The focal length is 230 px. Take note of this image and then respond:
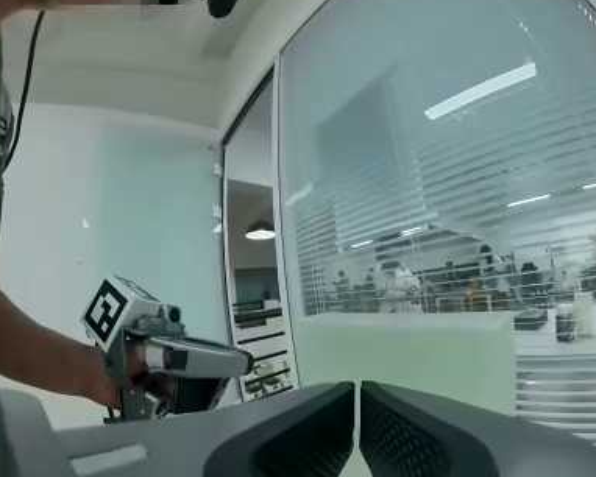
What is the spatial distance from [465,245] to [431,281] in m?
0.107

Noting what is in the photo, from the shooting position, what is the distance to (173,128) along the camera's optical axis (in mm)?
1740

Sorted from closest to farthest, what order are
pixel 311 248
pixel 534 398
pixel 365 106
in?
pixel 534 398, pixel 365 106, pixel 311 248

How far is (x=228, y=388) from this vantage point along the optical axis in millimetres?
1516

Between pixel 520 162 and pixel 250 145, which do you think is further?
pixel 250 145

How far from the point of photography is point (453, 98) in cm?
41.1

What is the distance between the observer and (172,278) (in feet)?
5.062

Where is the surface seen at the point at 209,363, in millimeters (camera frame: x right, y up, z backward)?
(-90, -116, -211)

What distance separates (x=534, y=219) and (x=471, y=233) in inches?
4.73

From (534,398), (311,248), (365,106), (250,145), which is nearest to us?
(534,398)

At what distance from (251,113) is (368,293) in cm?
152.4

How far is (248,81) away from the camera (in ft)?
4.795

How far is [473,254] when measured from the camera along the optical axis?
364mm

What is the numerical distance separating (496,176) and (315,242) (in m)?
0.547

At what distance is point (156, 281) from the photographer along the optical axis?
1.493 m

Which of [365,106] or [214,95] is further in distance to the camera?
[214,95]

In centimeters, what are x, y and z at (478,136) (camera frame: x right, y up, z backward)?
(34.0, 21.9, -36.7)

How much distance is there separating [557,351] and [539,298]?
0.102 metres

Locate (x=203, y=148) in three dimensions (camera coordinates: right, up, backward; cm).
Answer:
(-74.2, 69.1, -182.9)

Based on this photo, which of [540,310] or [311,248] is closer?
[540,310]

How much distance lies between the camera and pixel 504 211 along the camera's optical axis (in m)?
0.320

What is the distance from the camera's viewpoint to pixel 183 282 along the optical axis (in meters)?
1.567

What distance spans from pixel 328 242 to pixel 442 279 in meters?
0.372
